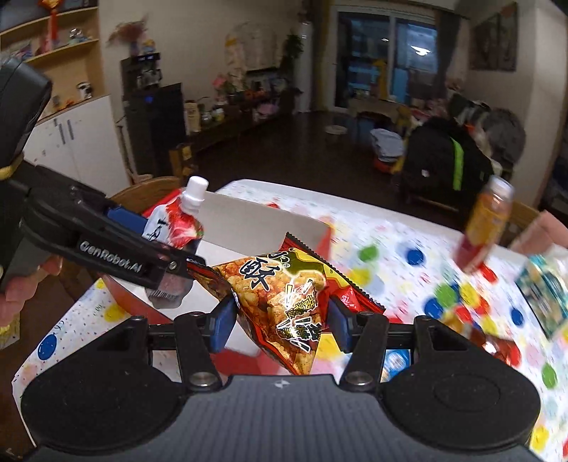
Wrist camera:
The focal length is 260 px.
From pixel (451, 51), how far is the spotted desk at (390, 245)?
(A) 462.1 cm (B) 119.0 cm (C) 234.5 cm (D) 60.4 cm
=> A
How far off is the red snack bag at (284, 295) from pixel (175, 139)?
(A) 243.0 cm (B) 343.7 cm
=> A
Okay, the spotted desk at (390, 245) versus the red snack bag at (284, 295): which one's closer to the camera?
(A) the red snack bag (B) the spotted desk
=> A
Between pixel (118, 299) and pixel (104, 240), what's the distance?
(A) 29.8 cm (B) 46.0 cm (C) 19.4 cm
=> A
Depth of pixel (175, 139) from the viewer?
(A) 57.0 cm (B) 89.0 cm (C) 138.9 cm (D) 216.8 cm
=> D
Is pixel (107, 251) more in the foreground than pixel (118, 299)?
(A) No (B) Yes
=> B
